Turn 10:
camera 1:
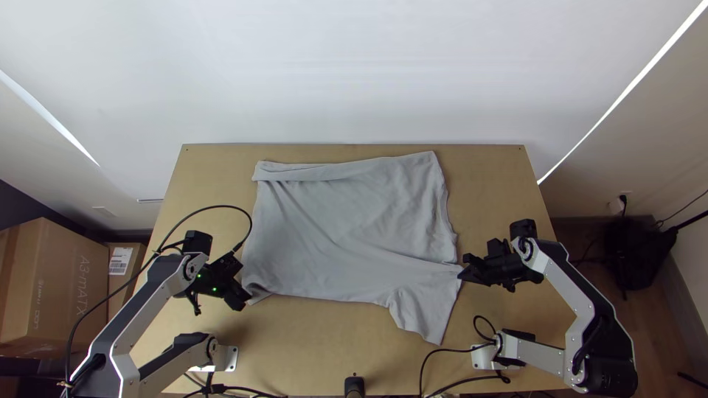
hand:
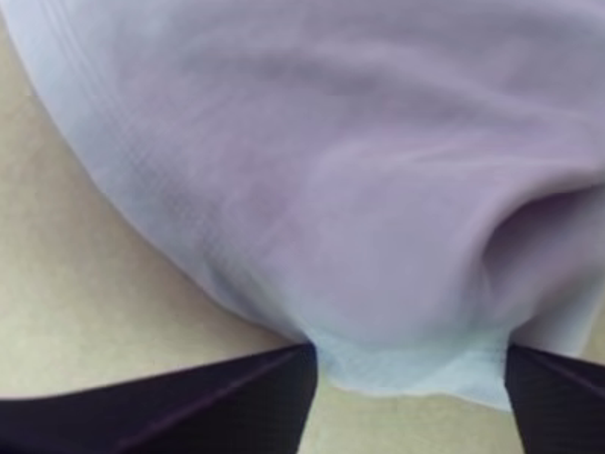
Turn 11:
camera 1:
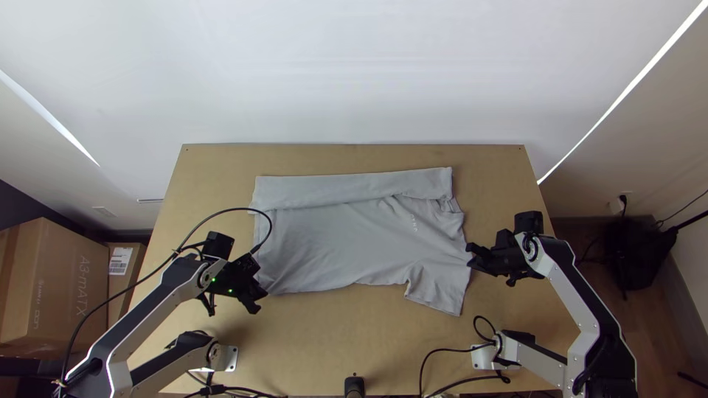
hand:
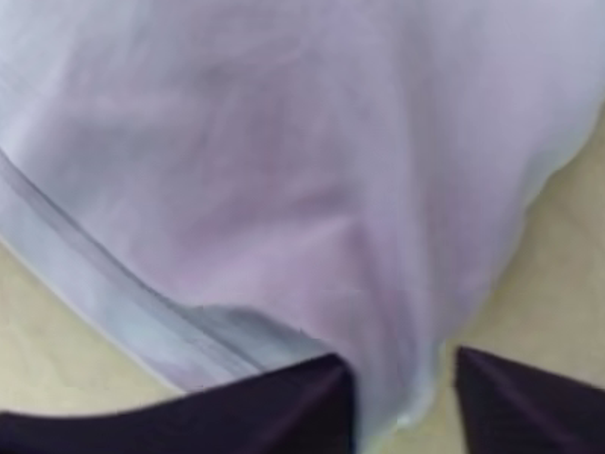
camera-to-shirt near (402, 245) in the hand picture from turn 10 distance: 4.4 inches.
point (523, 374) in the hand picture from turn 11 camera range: 3.0 inches.
